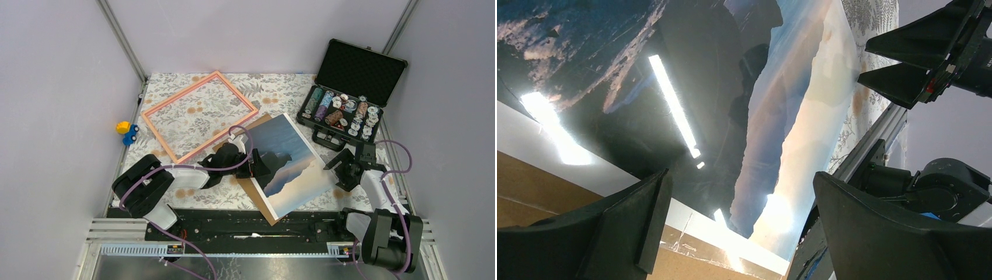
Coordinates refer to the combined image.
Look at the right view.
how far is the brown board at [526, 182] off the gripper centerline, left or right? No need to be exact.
From here, 9 cm to the left.

